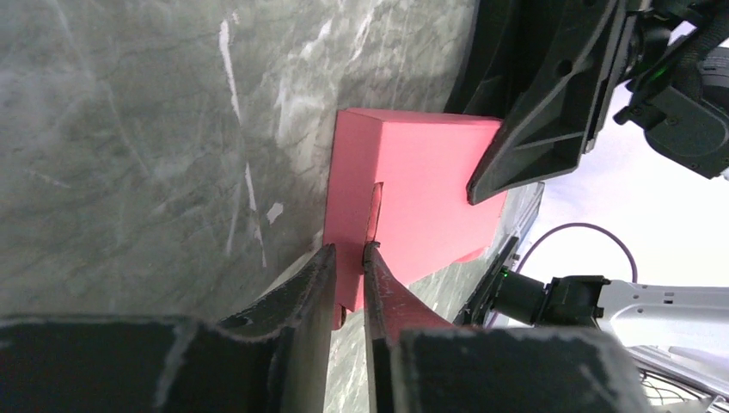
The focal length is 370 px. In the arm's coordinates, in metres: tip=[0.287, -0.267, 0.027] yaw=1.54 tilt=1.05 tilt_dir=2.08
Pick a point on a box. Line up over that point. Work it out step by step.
Box: at (420, 163)
Going straight down, the gripper lands at: (343, 250)
Gap right in the picture ≈ 0.037 m
Gap up in the picture ≈ 0.030 m
Picture right, in the arm's axes = (cos(yaw), sin(yaw)) = (cos(1.54), sin(1.54)) = (0.031, 1.000)
Picture up, in the arm's axes = (-sin(yaw), cos(yaw)) = (-1.000, 0.031)
Move = gap right · picture right + gap up · picture up = 0.037 · (0.031, 1.000) + 0.030 · (-1.000, 0.031) = (-0.029, 0.038) m
Target = tip + move = (0.287, -0.267) + (-0.029, 0.038) = (0.258, -0.229) m
Distance to move = √((-0.029)² + 0.038²) = 0.048 m
Lined up before moving (within 0.02 m)? 0.048 ≥ 0.02, so no
